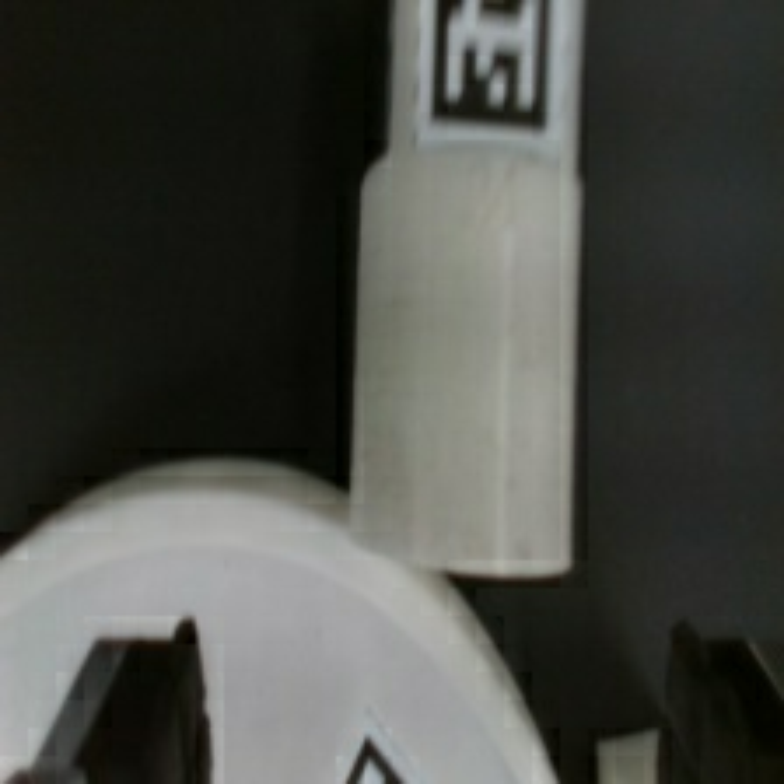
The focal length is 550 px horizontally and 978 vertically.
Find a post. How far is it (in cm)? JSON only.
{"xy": [467, 351], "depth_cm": 9.0}
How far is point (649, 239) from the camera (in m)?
0.135
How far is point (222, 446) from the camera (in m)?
0.130
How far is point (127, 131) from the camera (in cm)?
12.5
